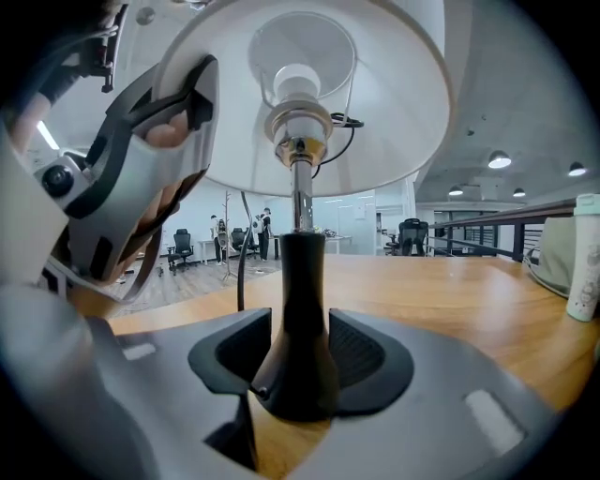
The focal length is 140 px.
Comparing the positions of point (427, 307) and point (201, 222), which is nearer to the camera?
point (427, 307)

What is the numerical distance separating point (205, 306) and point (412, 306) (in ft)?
1.338

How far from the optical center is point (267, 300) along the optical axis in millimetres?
289

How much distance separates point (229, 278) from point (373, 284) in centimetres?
281.1

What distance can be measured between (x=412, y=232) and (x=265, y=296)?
261.8 cm

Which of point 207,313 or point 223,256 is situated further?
point 223,256

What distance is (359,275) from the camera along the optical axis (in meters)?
0.434

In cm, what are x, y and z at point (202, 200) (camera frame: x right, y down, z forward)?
(-309.3, -116.9, 386.1)

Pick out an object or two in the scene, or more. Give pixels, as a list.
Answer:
- shade (375, 112)

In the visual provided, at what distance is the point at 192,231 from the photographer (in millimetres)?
3611

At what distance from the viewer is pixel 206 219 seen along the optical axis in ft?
12.910

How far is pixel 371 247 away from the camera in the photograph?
10.903 feet

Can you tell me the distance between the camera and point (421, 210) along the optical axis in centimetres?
423.5

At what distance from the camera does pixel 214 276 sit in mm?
2670

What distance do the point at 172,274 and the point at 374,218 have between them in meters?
5.011

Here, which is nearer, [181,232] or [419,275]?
[419,275]

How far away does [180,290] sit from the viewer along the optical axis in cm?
184.2

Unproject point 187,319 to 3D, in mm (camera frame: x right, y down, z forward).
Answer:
(-202, 145, 189)
